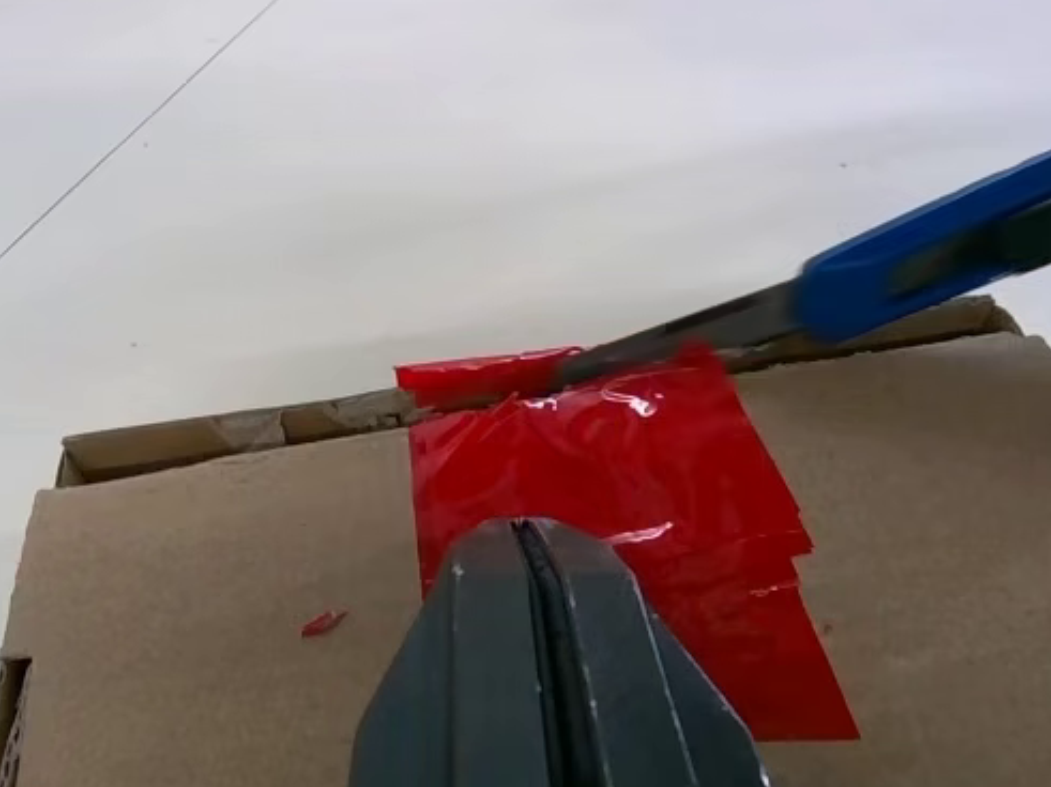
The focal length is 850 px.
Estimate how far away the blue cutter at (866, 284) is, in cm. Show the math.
True span ≈ 1.3 cm
Edges: (847, 240), (884, 324)
Span in the image = √((884 - 847)² + (324 - 240)²) = 92 px
Distance = focal length · true span / span in the image = 850 · 1.3 / 92 = 12.0 cm
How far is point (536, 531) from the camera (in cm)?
8.9
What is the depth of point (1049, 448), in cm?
11.4
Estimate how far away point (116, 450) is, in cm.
12.6
